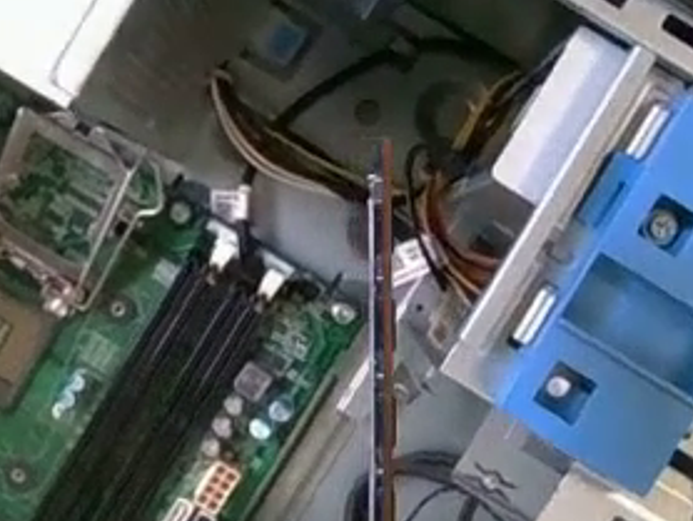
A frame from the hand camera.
(1) Guess how far the blue drive bracket @ 651,297 is from the lens.
Solution: 22.5 centimeters
(2) Guess how far the surface at 78,245 is from the lens.
Solution: 37.2 centimeters
(3) Guess how far the surface at 375,105 is from the lens.
Solution: 38.1 centimeters
(4) Guess how far the surface at 492,135 is from the lens.
Solution: 33.2 centimeters
(5) Guess how far the surface at 76,487 is from the lens.
Solution: 36.8 centimeters
